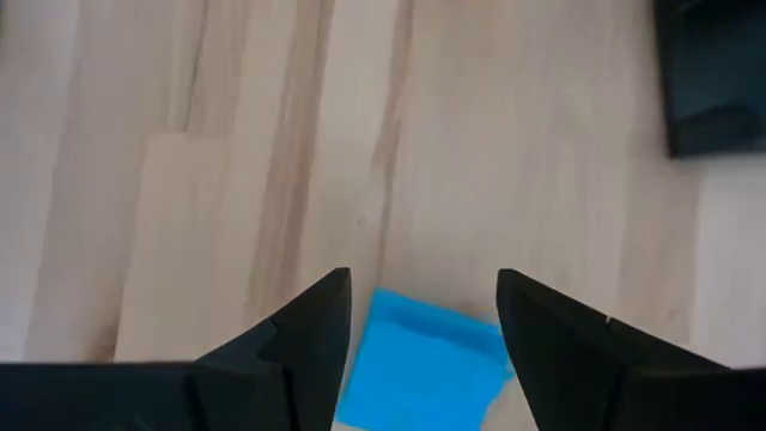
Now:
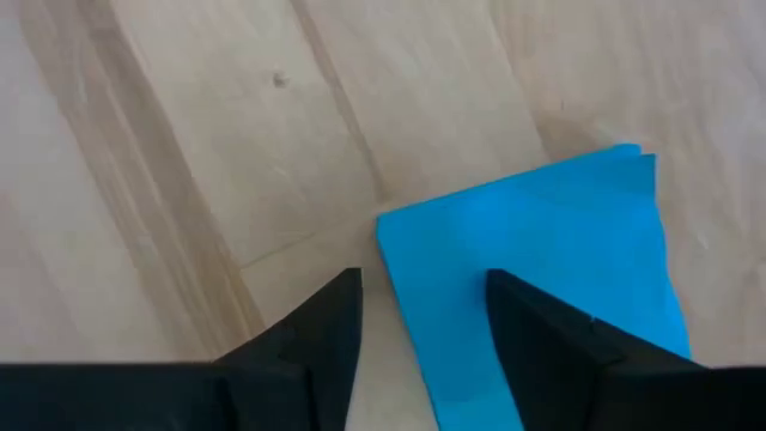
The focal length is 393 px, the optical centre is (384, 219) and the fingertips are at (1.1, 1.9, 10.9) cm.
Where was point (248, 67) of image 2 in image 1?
[351, 209]
